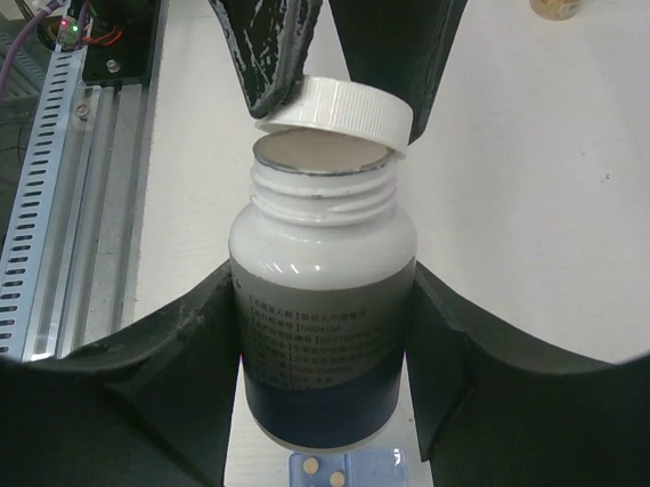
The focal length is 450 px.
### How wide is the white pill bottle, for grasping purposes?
about 46 millimeters

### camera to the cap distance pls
about 98 millimeters

